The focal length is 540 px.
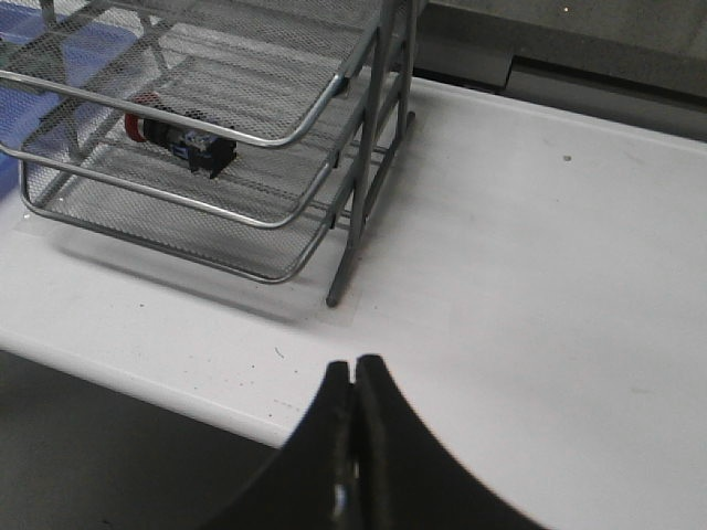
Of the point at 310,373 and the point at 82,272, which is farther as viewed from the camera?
the point at 82,272

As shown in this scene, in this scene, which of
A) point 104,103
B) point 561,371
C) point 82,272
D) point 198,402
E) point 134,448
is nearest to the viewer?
point 104,103

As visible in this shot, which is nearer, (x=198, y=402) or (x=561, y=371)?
(x=198, y=402)

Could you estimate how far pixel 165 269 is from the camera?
0.459 m

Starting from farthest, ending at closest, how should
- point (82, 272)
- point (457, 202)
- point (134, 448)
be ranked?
point (134, 448) → point (457, 202) → point (82, 272)

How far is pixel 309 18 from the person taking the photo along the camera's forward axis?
43.7 cm

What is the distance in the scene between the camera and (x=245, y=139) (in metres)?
0.327

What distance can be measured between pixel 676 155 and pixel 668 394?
1.029ft

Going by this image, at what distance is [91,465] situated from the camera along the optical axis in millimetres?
1085

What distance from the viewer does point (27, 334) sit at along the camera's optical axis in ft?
1.353

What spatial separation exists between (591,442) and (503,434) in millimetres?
61

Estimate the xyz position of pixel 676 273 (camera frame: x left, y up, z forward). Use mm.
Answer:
(-293, -19, 493)

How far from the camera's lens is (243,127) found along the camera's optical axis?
331mm

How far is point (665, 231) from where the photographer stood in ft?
1.731

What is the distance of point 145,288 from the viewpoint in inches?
17.57

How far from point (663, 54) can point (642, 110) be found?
0.252 feet

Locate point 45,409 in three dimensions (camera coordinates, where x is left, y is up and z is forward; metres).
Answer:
(0.641, -0.331, 1.157)

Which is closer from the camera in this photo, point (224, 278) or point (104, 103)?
point (104, 103)

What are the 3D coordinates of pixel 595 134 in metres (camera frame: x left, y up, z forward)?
(-0.279, 0.134, 0.621)

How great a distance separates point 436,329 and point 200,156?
22.4 centimetres

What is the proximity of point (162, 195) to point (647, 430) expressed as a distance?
380 mm

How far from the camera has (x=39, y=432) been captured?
3.690 feet

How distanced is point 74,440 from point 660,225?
44.00 inches
